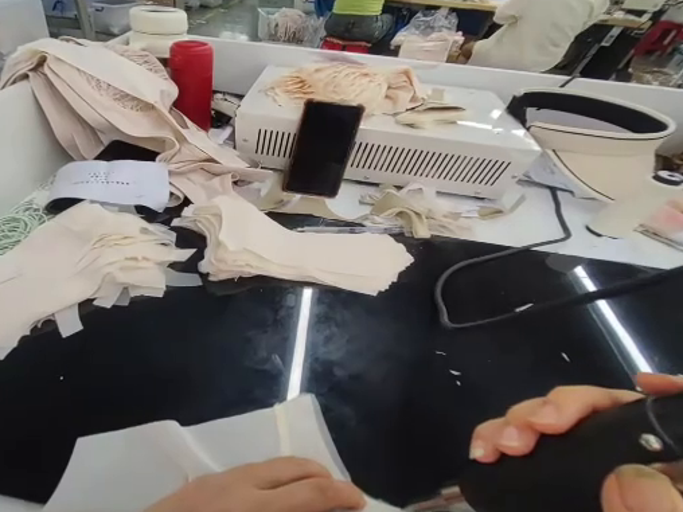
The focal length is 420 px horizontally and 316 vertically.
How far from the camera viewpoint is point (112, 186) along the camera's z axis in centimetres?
42.6

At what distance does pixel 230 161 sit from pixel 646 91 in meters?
0.743

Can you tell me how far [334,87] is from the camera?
531mm

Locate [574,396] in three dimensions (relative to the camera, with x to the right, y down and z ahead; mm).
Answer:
(94, 78, 206)

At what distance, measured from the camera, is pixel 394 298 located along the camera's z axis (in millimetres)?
453

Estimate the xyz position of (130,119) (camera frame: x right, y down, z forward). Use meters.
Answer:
(-0.259, -0.226, 0.465)

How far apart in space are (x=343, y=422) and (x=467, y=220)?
14.60 inches

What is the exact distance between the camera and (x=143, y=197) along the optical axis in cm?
44.3

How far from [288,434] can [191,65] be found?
1.967ft

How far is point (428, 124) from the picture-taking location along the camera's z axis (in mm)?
571

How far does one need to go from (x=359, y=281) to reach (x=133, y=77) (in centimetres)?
43.8

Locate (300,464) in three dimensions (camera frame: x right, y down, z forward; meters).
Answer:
(-0.026, 0.163, 0.253)

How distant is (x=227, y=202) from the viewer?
0.425 m

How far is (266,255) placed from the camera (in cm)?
40.5

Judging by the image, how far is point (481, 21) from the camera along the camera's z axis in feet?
9.641

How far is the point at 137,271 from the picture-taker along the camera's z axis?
35.7cm
